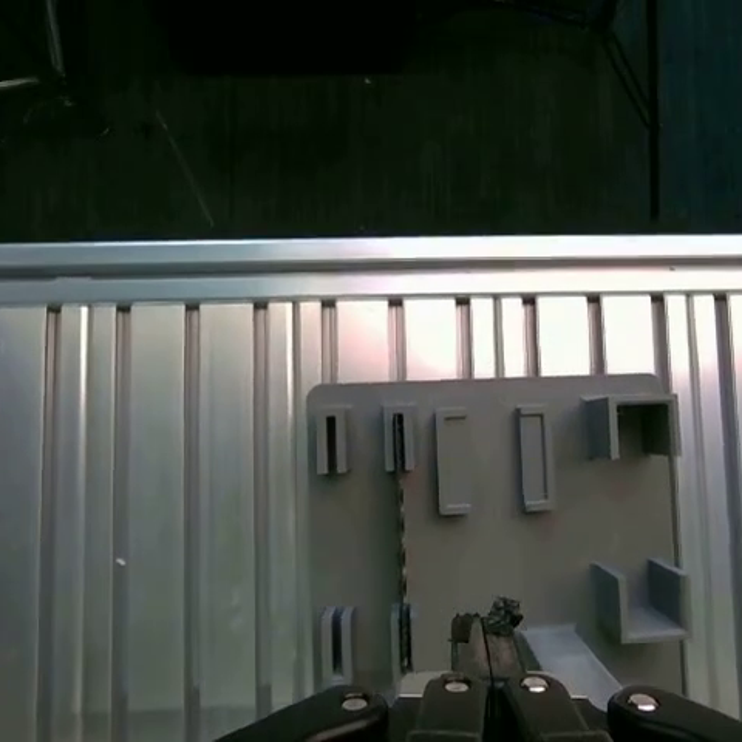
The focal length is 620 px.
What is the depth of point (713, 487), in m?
0.364
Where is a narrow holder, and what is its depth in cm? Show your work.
Position in the image: (648, 619)
Edge pixels: (595, 604), (687, 599)
Size in pixels = sqrt((687 - 595)**2 + (604 - 599)**2) = 92 px
True size ~ 4.9 cm
Distance from the camera = focal length * true size / size in pixels = 620 * 4.9 / 92 = 33.0 cm
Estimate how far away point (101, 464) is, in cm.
34.6
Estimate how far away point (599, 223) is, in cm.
119.2
